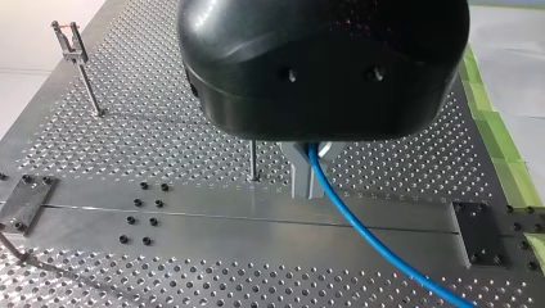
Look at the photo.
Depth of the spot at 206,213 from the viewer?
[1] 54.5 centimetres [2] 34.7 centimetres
1
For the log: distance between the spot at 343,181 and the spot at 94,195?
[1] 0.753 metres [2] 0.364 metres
2
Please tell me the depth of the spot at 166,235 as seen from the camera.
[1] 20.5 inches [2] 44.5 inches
1
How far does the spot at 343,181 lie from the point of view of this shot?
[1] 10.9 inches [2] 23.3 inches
2
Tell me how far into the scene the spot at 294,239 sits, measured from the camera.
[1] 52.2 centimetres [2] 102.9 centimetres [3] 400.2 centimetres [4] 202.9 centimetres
1
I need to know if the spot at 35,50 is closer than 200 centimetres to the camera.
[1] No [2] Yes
2
